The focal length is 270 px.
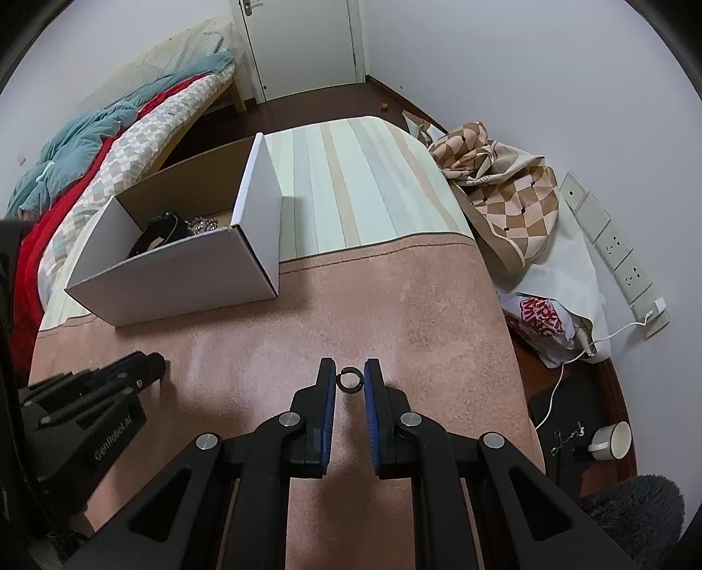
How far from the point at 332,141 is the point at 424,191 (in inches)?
5.60

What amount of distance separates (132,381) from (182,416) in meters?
0.043

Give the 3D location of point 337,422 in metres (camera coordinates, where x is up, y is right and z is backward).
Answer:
(-0.068, -0.006, -0.137)

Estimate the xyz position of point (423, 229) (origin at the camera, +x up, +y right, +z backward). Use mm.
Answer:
(54, 58, -202)

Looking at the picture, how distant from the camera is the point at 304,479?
0.121m

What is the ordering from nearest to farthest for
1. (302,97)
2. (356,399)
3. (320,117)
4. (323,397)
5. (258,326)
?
(323,397), (356,399), (258,326), (320,117), (302,97)

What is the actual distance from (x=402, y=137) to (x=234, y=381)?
31.2 cm

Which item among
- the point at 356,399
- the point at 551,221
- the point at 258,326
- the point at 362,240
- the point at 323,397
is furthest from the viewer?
the point at 551,221

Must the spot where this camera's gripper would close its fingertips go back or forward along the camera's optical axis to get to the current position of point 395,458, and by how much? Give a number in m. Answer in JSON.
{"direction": "back", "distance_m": 0.066}

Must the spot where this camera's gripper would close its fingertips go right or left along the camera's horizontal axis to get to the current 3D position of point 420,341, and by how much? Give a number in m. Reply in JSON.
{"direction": "right", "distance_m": 0.042}

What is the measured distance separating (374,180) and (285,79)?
2.229 m

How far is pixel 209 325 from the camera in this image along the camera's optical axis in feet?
0.576

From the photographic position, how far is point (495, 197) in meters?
0.574

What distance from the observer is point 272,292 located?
0.175 metres

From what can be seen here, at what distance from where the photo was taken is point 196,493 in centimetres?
4.2

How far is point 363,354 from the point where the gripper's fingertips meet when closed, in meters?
0.028

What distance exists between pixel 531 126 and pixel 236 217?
2.707 feet

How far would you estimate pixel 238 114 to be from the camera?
1.659 metres

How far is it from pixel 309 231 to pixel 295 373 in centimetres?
11.4

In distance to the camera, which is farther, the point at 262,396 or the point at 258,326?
the point at 258,326

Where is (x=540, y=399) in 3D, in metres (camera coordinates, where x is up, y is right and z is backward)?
(-0.234, 0.441, -0.476)

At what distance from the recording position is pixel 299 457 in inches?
2.50

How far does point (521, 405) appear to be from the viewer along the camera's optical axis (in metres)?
0.130

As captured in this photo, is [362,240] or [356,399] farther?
[362,240]

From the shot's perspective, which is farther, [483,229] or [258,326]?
[483,229]

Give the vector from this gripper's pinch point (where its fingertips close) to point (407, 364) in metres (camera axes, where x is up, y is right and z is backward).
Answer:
(-0.002, 0.032, -0.021)

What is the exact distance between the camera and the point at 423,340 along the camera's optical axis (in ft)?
0.516
